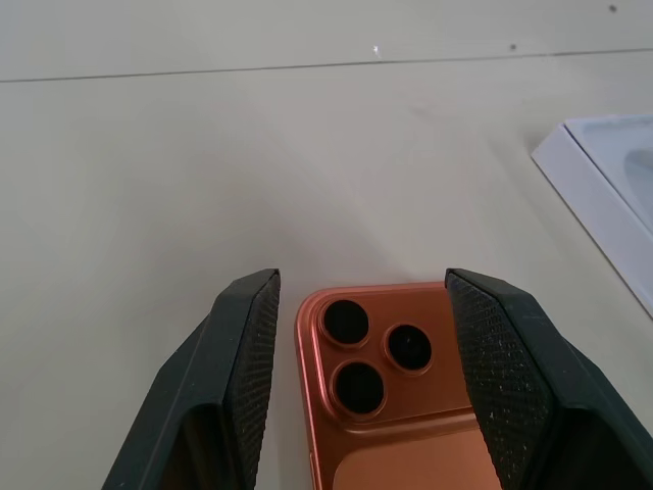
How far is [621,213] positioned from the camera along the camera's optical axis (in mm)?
174

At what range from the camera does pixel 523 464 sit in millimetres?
64

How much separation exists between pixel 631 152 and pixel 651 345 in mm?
106

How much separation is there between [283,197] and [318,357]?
0.213ft

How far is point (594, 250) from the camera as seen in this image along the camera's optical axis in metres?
0.176

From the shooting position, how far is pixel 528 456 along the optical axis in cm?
6.3

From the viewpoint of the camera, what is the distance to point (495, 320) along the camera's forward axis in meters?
0.076

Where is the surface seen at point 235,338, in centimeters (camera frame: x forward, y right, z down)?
(6.8, -1.5, 1.5)

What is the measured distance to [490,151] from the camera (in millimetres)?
196

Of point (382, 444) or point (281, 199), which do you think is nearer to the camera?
point (382, 444)

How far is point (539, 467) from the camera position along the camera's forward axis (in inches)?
2.43

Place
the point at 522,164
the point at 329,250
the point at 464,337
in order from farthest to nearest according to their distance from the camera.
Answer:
the point at 522,164
the point at 329,250
the point at 464,337

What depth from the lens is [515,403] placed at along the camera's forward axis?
0.221ft

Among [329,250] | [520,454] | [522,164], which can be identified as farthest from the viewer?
[522,164]

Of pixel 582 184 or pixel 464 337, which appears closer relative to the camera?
pixel 464 337

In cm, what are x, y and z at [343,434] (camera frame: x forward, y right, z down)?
(10.4, 0.5, 4.8)

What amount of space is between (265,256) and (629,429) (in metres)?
0.104

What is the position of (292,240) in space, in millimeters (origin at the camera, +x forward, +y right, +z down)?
(142, -11, -3)

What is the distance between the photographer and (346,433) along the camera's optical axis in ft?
0.343

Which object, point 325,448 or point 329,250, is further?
point 329,250

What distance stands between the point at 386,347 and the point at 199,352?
0.064 meters

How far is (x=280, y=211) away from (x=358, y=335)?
0.056 m
